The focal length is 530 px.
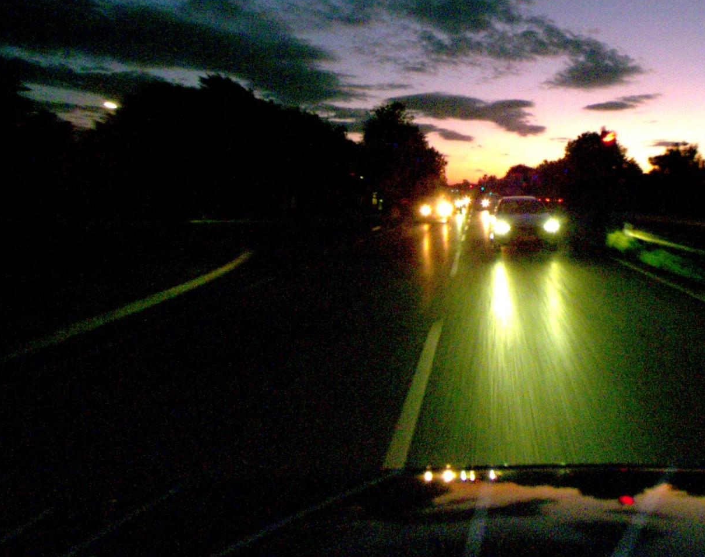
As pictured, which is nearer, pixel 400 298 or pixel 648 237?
pixel 400 298

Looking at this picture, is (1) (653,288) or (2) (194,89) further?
(2) (194,89)

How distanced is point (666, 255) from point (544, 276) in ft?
8.92

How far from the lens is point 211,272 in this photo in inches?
488

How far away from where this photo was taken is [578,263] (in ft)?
36.3

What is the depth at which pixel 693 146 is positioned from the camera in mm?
42813

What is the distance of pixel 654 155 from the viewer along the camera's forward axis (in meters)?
47.0

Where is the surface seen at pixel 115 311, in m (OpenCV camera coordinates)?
(-3.12, 0.39, 8.66)

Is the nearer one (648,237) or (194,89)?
(648,237)

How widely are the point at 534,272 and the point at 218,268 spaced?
6.59 metres

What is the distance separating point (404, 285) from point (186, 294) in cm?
371

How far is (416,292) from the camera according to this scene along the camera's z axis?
30.3 ft

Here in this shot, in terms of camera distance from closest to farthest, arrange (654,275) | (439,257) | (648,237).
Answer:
(654,275), (648,237), (439,257)

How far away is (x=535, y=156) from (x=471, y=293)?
33.2m

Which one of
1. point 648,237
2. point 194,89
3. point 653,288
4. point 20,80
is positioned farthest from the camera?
point 20,80

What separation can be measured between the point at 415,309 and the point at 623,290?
336 cm

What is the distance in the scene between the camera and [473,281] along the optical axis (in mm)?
9838

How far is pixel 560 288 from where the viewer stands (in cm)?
843

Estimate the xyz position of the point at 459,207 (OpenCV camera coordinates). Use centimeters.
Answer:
(939, -605, 4578)

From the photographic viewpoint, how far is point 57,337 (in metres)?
7.37

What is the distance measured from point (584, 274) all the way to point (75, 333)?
791 cm

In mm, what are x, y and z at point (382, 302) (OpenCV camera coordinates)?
(530, 382, 8771)

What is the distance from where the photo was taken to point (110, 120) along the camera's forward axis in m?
49.8
